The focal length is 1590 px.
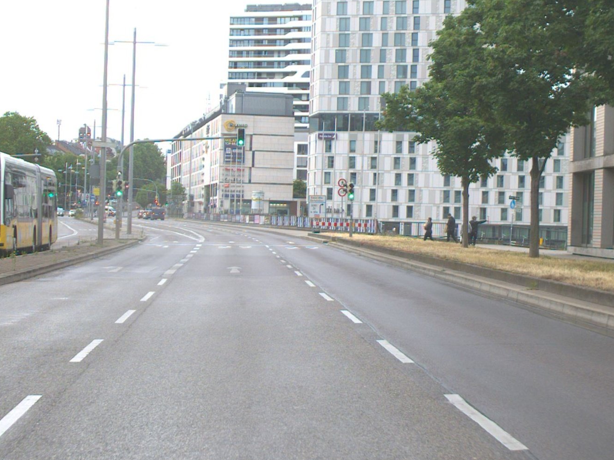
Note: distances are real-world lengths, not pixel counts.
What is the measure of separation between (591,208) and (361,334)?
162 feet

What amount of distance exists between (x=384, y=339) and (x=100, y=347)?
12.3 feet

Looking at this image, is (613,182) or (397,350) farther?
(613,182)

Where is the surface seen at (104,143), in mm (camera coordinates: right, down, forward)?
(-8547, -3623, 66789)

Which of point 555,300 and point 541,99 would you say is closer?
point 555,300

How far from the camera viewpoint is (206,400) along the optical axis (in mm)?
13344

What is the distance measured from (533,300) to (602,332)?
5.73m

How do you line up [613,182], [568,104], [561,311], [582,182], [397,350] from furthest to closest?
1. [582,182]
2. [613,182]
3. [568,104]
4. [561,311]
5. [397,350]

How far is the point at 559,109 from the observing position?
172 ft

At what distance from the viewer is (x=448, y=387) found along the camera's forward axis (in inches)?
572

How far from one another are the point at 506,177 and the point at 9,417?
55.4 meters

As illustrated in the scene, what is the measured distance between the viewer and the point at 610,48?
35.7m

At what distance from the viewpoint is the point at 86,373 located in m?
15.6

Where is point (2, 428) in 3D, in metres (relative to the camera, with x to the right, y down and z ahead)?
(-2.17, 1.40, 11.24)

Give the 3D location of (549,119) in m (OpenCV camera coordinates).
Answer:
(7.58, -3.42, 49.98)

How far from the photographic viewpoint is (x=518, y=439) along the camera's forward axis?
10989mm

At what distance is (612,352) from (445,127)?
4982cm

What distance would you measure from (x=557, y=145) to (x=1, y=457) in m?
41.3

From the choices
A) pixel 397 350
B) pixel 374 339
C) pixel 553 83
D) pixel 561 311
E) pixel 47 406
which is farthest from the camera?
pixel 553 83

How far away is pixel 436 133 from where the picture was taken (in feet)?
220

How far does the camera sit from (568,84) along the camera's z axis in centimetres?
5100

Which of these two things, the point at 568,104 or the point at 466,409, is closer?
the point at 466,409

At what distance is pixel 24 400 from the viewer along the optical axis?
13.1m
